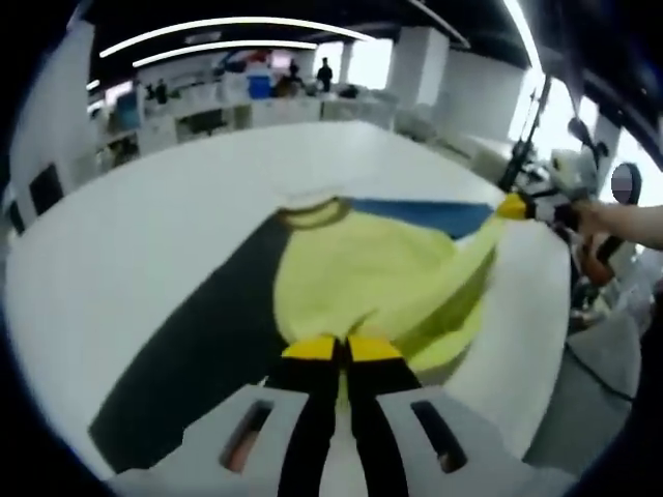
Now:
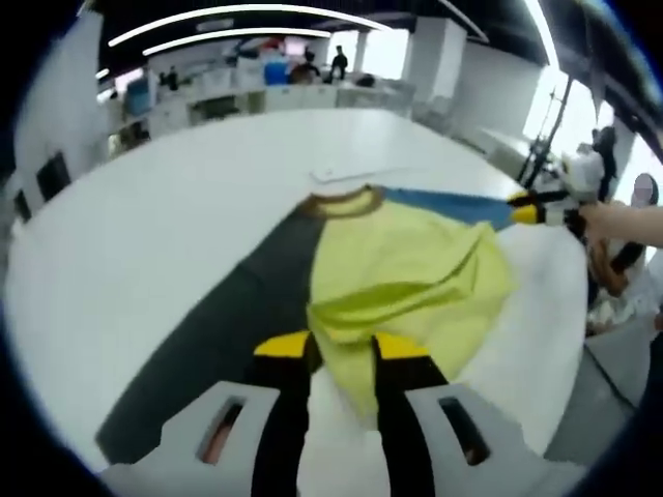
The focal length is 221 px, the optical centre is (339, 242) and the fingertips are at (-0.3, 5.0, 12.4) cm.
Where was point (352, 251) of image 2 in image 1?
[315, 259]
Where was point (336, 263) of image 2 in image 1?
[299, 271]
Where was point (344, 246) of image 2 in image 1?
[307, 255]
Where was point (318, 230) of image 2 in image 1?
[284, 241]
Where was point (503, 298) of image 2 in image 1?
[482, 300]
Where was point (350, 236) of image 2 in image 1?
[316, 246]
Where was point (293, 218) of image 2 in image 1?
[264, 230]
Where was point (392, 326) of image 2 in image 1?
[363, 328]
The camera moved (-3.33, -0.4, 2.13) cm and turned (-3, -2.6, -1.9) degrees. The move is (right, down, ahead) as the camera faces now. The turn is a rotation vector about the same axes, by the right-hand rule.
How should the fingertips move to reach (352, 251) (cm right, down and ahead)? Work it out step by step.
Same point in image 1: (315, 259)
Lens distortion: small
Without the rotation = (315, 259) rotated by (3, 2.6, 1.9) degrees = (325, 247)
Shift in x = 325 - 352 = -27 px
Pixels from centre = 325 - 339 = -14 px
Depth = (focal length · move right - pixels from centre · move ahead) / shift = (221 · (-3.33) - (-14) · 2.13) / (-27) = (-735.93 - (-29.82)) / (-27) = -706.11 / (-27) = 26.2 cm
Right of the camera = (x - centre x) · depth / focal length = (352 - 339) · 26.2 / 221 = 1.5 cm
Down from the camera = (y - centre y) · depth / focal length = (251 - 242) · 26.2 / 221 = 1.1 cm
From the fingertips = (right, down, depth) - fingertips = (1.5, 1.1, 26.2) - (-0.3, 5.0, 12.4) = (1.8, -3.9, 13.8) cm
Would closing now pinch that exact spot? no
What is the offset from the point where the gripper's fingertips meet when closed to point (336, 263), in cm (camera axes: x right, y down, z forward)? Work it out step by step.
Same point in image 1: (299, 271)
Lens distortion: small
Without the rotation = (299, 271) rotated by (3, 2.6, 1.9) degrees = (309, 258)
Shift in x = 309 - 336 = -27 px
Pixels from centre = 309 - 339 = -30 px
Depth = (focal length · move right - pixels from centre · move ahead) / shift = (221 · (-3.33) - (-30) · 2.13) / (-27) = (-735.93 - (-63.9)) / (-27) = -672.03 / (-27) = 24.9 cm
Right of the camera = (x - centre x) · depth / focal length = (336 - 339) · 24.9 / 221 = -0.3 cm
Down from the camera = (y - centre y) · depth / focal length = (263 - 242) · 24.9 / 221 = 2.4 cm
From the fingertips = (right, down, depth) - fingertips = (-0.3, 2.4, 24.9) - (-0.3, 5.0, 12.4) = (0.0, -2.6, 12.5) cm
Would closing now pinch that exact spot? no
